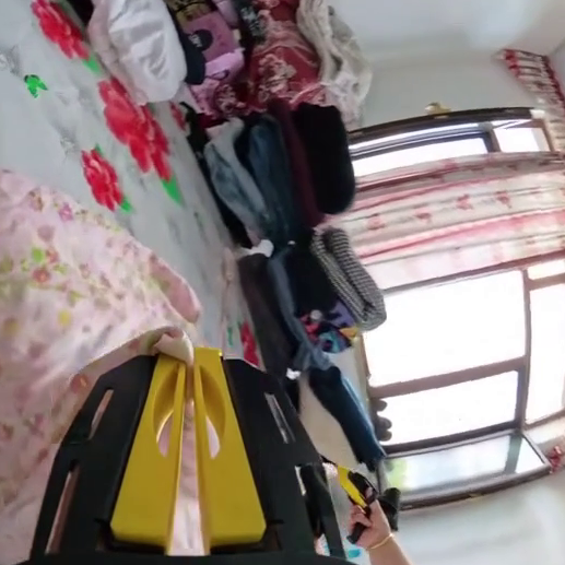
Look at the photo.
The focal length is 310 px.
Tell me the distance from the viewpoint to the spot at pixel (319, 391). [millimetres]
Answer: 847
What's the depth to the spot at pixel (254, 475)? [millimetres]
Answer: 66
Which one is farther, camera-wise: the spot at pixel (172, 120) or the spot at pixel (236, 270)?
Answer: spot at pixel (236, 270)
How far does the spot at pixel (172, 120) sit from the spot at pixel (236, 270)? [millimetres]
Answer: 398
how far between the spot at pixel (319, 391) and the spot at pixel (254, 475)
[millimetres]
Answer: 829
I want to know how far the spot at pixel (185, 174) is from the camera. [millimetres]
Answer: 608
